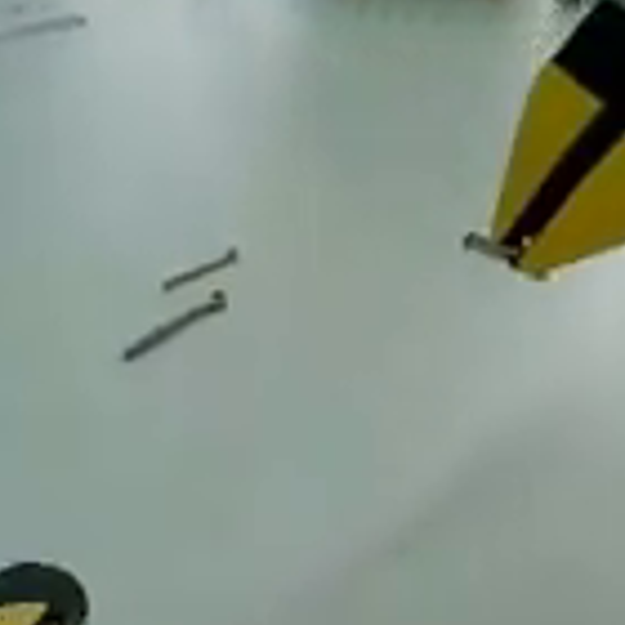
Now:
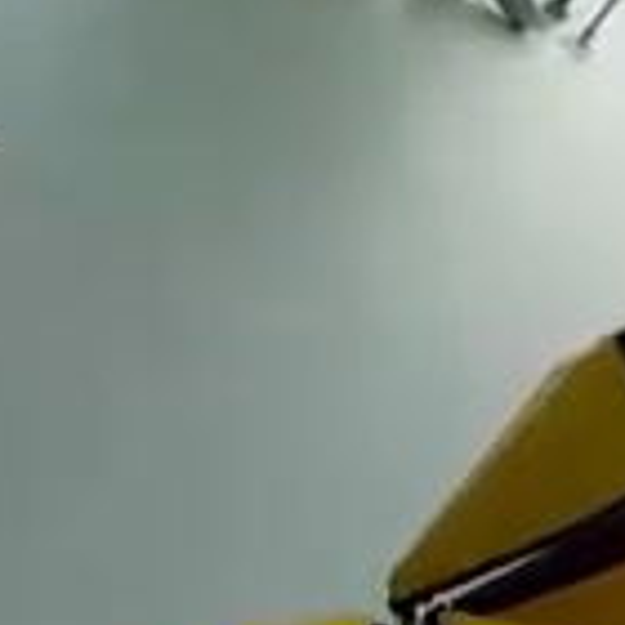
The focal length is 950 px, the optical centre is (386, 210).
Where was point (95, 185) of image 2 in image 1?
[340, 262]
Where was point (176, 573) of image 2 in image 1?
[487, 536]
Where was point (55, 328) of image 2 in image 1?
[342, 377]
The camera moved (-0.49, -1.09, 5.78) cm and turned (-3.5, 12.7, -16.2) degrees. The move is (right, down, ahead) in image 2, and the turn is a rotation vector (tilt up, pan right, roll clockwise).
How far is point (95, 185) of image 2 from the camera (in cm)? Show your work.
Same point in image 1: (340, 262)
Lens distortion: too large to triangulate
Estimated depth ≈ 31.4 cm
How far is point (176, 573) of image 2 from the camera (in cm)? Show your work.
Same point in image 1: (487, 536)
Lens distortion: too large to triangulate
Estimated depth ≈ 21.1 cm
